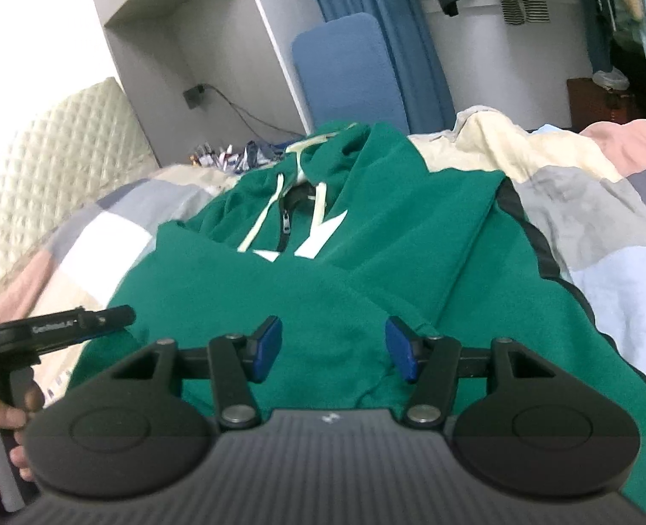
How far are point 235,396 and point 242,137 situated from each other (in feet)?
4.877

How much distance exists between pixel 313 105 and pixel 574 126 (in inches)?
72.48

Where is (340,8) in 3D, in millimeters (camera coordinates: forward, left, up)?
(1523, -98, 1613)

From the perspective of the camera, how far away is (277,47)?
3.535 feet

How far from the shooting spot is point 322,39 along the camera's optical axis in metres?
1.032

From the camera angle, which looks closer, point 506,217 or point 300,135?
point 506,217

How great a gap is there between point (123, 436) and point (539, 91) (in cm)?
243.7

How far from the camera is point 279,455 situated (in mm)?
48

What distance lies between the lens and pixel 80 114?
2.454 feet

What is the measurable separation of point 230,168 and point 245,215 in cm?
85.8

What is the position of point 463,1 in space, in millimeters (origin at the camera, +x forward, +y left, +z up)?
(1308, -863, 1617)

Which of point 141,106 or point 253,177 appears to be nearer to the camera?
point 253,177

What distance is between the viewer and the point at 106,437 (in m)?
0.043

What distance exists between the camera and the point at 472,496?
0.036m

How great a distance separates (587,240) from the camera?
22.6 cm

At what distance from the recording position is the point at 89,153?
790mm

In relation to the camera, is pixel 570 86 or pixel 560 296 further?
pixel 570 86
